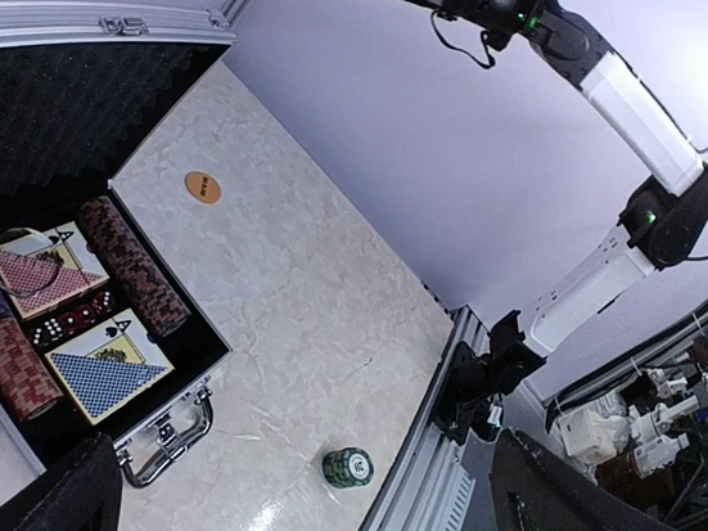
<question>How far apart are the jaw tips and the handle at (x=172, y=442)? In inches, please.</question>
<answer>11 inches</answer>
